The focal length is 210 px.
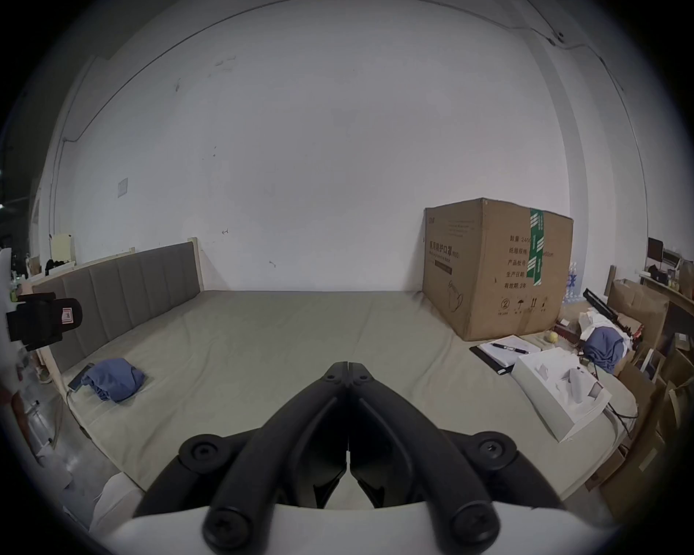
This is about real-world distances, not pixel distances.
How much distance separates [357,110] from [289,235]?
2.926 feet

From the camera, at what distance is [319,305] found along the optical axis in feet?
3.36

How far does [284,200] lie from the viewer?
45.56 inches

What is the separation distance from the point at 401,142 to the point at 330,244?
29.73 inches

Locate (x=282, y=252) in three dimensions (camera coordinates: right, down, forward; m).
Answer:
(-0.397, -0.156, 1.233)

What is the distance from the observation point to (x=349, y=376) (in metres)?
0.09

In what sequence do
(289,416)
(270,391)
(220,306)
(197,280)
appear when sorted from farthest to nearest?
(197,280), (220,306), (270,391), (289,416)

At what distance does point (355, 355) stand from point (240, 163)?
1.30 m

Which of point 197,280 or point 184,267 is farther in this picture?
point 197,280

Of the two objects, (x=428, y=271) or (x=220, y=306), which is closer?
(x=220, y=306)

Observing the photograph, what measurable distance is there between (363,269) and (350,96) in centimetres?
110.5

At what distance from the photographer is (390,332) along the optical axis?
0.75 meters

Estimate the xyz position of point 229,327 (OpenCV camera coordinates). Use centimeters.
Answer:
(-48.9, 21.0, 76.4)

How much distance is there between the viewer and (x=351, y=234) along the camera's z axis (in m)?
1.19

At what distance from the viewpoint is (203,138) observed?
1.04 m

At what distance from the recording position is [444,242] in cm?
88.3

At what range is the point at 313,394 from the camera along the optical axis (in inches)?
2.85

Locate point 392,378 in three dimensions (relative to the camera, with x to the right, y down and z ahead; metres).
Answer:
(0.119, 0.267, 0.502)

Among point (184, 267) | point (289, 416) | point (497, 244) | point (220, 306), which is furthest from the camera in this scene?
point (184, 267)

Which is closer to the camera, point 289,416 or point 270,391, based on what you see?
point 289,416

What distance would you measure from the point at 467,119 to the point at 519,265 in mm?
1079

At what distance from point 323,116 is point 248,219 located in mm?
795

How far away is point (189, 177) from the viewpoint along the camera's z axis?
3.664 feet
